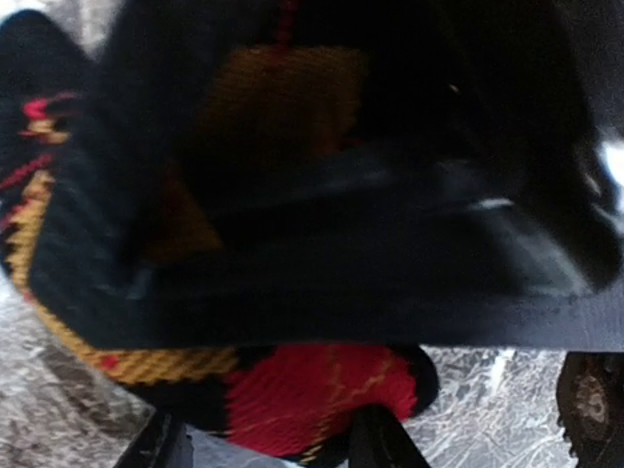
Question: Give the depth of pixel (568,427) relative to the camera.
Answer: 9 centimetres

Question: How far away does pixel (67,432) sit from the point where this was shot?
Answer: 8 centimetres

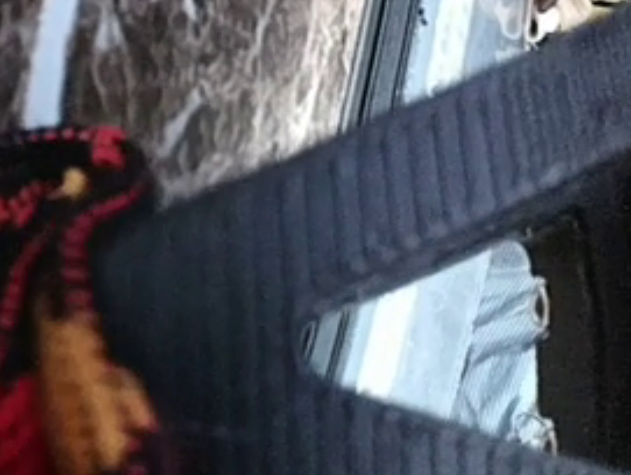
Question: Give the depth of pixel (315,40) relative to the camera.
Answer: 14 centimetres

Question: How far away does pixel (173,78) sit from the point where this was shot?
Answer: 9 centimetres

